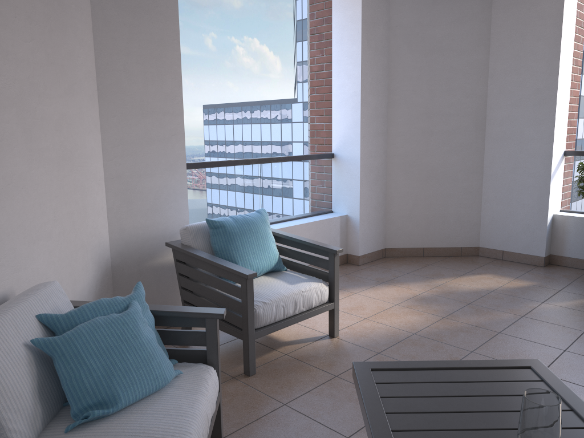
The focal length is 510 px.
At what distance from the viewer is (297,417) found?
2397 millimetres

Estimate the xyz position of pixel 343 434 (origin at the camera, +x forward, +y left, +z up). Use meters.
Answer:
(2.26, -0.23, -0.96)

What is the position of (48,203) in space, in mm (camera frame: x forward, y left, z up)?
(2353, 1134, 73)

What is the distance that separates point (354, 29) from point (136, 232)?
282 centimetres

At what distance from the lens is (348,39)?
4742 millimetres

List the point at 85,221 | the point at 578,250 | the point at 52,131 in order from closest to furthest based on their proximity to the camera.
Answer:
the point at 52,131
the point at 85,221
the point at 578,250

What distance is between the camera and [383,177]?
5.14m

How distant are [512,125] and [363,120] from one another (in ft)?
4.84

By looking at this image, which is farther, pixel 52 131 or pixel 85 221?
pixel 85 221

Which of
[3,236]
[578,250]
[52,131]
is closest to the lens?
[3,236]

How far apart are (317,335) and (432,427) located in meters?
1.87

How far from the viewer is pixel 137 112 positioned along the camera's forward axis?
10.4 ft

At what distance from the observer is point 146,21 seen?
3142 millimetres

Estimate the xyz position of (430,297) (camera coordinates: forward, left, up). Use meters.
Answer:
(4.06, -1.12, -0.63)

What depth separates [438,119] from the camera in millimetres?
5083

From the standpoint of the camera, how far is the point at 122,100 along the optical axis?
3089 mm

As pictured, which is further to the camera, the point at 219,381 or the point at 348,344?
the point at 348,344

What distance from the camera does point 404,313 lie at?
371cm

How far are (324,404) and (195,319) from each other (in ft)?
2.76

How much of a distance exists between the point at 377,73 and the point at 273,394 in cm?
336

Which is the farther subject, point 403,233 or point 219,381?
point 403,233

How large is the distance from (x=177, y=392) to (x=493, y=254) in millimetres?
4209

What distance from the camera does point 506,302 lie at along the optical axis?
392 centimetres
